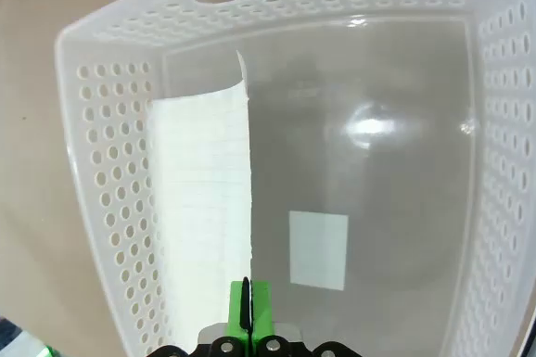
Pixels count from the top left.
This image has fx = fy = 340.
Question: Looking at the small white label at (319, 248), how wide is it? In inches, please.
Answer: Approx. 1.4in.

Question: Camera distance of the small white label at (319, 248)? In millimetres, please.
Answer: Approx. 200mm.

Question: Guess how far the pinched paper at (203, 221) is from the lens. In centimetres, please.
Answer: Approx. 21.0cm.

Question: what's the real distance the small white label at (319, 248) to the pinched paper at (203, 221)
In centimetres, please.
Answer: Approx. 7.4cm.

